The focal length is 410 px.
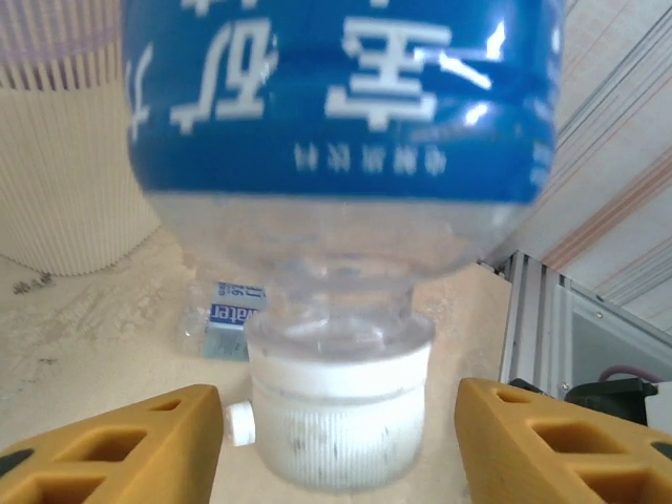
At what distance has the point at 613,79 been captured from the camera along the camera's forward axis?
1.382 feet

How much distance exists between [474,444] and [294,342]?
4.2 cm

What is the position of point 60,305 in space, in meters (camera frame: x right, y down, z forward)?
(-0.230, 0.047, 0.344)

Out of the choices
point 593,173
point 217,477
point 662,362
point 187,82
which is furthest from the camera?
point 662,362

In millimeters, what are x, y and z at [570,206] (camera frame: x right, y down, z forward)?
(308, -55, 524)

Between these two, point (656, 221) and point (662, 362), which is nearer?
point (656, 221)

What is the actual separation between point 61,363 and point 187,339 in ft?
0.314

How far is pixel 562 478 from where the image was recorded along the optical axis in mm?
54

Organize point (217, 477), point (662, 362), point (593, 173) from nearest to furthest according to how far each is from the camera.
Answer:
point (217, 477)
point (593, 173)
point (662, 362)

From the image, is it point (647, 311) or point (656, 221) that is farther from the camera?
point (647, 311)

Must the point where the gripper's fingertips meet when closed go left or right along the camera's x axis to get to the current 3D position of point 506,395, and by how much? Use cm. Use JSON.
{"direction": "right", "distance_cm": 3.4}

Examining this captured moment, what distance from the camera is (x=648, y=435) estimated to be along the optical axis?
6.4 centimetres

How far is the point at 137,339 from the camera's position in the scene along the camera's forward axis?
0.348 meters

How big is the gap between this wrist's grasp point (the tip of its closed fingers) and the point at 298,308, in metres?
0.031

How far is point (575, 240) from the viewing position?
0.552 meters

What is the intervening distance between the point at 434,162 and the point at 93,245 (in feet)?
1.130

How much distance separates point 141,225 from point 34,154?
134 millimetres

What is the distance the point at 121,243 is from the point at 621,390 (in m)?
0.414

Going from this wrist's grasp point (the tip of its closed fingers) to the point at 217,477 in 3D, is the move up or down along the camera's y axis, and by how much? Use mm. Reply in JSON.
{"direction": "down", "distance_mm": 138}

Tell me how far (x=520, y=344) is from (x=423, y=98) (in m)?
0.501

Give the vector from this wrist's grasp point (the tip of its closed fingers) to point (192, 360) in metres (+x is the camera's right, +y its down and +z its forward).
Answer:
(-0.121, 0.062, 0.259)

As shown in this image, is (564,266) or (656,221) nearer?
(656,221)

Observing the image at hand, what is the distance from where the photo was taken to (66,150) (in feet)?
0.788

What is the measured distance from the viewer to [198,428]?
3.27 inches

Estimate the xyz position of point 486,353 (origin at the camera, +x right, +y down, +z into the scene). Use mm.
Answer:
(176, 118, 463)

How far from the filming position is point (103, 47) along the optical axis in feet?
0.666

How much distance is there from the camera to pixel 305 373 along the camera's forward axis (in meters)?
0.072
